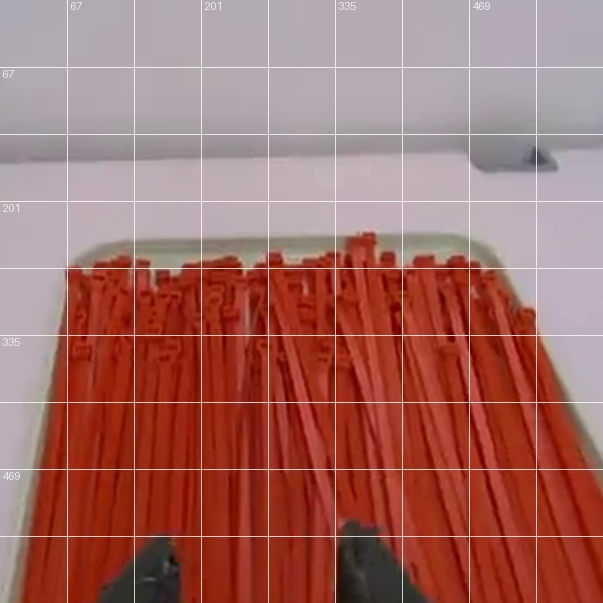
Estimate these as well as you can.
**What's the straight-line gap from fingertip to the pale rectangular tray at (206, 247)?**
roughly 37.2 cm

